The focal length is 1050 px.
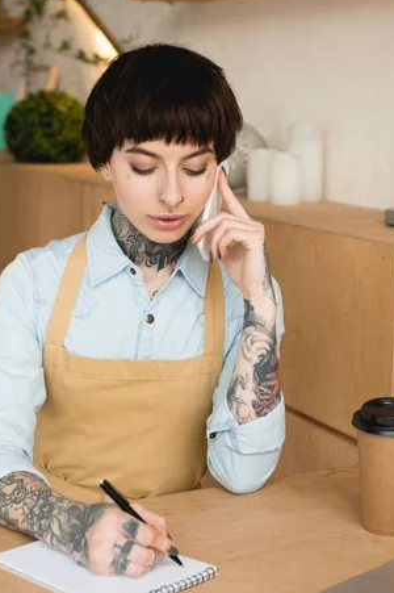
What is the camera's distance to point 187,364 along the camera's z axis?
1.75 m

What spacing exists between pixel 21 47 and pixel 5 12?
0.26 m

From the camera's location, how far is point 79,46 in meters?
4.09

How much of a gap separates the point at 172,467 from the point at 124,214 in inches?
17.2

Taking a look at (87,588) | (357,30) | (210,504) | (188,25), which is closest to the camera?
(87,588)

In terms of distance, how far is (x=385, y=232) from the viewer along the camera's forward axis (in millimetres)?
2019

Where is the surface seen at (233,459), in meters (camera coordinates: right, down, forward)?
(0.05, 0.24, 1.58)

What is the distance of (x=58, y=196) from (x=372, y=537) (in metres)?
2.06

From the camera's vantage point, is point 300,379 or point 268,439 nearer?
point 268,439

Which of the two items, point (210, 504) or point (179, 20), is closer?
point (210, 504)

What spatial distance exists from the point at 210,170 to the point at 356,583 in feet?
2.30

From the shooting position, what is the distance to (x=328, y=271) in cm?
202

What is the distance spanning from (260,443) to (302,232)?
61 centimetres

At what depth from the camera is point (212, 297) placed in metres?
1.81

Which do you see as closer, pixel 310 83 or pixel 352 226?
pixel 352 226

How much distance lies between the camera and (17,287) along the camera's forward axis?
66.5 inches

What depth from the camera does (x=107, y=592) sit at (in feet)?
3.93

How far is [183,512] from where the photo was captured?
1477mm

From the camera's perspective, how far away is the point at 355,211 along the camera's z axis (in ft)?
7.88

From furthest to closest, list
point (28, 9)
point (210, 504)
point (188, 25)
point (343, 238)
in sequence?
point (28, 9), point (188, 25), point (343, 238), point (210, 504)

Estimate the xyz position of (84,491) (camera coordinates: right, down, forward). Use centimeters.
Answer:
(-19, 33, 176)

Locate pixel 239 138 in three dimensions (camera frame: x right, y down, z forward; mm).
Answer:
(111, -411, 2746)

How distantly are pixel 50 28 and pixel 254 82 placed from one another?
66.0 inches
